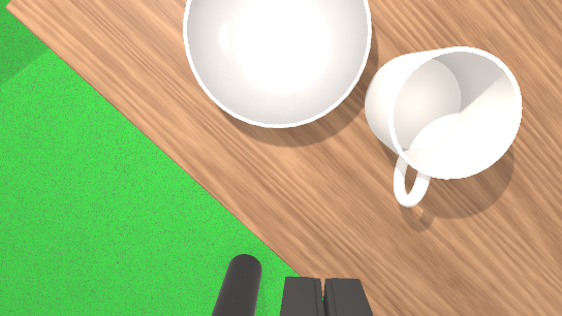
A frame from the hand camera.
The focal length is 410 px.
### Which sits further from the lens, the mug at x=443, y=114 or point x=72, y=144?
point x=72, y=144

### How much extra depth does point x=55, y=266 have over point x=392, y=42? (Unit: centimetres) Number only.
72.9

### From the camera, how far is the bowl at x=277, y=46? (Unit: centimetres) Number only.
37.4

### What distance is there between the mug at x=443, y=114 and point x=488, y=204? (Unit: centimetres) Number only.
10.4

